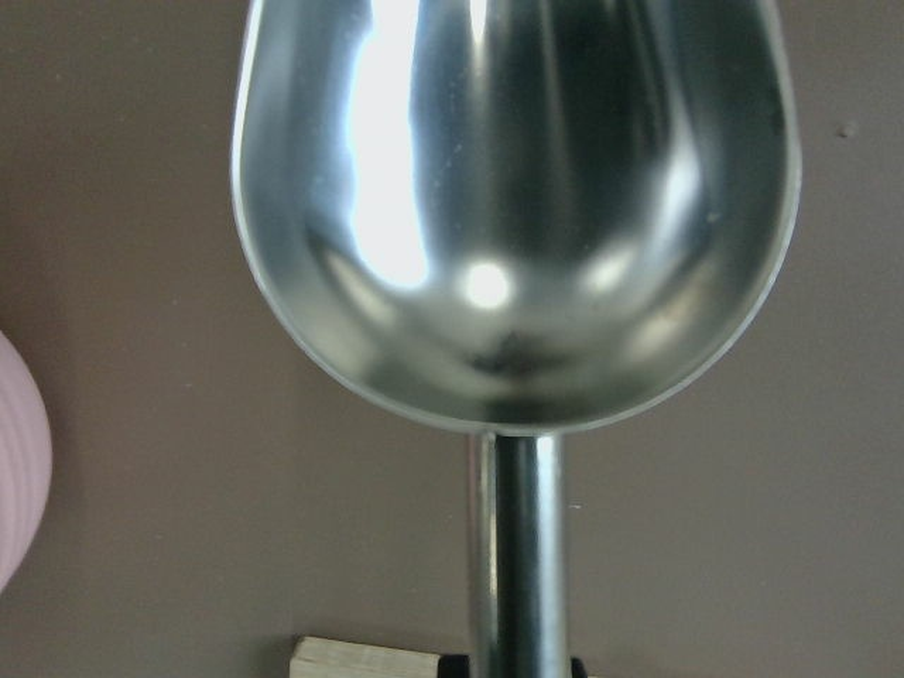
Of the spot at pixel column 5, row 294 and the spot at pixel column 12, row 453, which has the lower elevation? the spot at pixel column 5, row 294
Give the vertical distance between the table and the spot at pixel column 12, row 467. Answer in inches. 3.5 in
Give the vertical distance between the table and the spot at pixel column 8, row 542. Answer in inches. 3.7 in
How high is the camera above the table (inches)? 11.3 in
